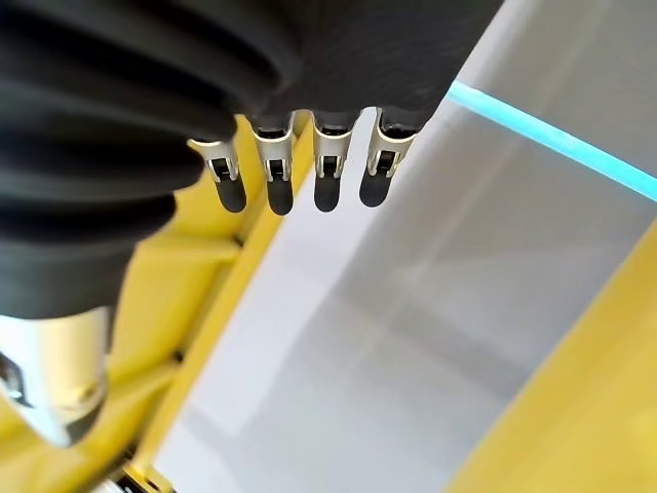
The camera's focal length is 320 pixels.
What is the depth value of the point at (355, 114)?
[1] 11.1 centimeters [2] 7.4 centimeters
[1]

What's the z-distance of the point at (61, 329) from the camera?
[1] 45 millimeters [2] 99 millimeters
[2]

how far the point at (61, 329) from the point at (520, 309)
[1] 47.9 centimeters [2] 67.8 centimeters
[2]

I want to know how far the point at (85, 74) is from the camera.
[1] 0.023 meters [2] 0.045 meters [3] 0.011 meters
[2]

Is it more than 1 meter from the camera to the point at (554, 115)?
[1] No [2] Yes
[1]

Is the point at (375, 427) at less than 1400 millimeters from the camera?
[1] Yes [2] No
[1]

